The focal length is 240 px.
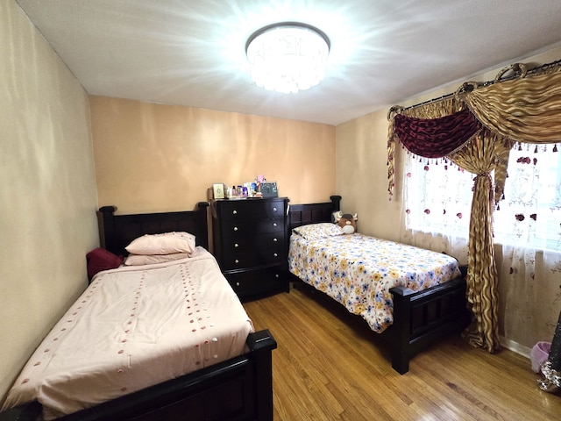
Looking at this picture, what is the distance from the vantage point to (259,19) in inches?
53.6

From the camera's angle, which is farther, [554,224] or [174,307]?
[554,224]

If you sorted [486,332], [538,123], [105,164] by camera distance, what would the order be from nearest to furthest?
[538,123], [486,332], [105,164]

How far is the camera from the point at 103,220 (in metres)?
2.41

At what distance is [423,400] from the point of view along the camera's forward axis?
1.51 metres

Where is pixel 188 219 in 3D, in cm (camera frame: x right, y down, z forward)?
(-110, 11, 280)

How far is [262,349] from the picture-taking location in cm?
115

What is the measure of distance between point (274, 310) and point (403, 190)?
203cm

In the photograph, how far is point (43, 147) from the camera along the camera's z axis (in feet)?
4.55

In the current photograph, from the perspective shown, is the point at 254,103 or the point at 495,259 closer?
the point at 495,259

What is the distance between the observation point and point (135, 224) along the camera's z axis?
2.55m

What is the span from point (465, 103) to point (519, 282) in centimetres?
156

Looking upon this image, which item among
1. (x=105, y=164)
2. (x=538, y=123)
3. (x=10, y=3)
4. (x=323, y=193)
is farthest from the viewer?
(x=323, y=193)

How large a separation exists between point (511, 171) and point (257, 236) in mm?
2426

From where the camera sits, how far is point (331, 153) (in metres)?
3.77

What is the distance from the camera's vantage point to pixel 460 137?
207cm

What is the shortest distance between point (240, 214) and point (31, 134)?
1772 mm

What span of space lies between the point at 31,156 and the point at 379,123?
10.6 feet

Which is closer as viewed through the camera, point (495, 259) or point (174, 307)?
point (174, 307)

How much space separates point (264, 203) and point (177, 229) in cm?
106

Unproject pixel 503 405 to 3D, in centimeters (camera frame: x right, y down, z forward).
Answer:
(138, 121, 146)

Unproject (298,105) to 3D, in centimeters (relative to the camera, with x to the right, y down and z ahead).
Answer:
(21, -124, 280)

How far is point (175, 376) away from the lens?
1058mm
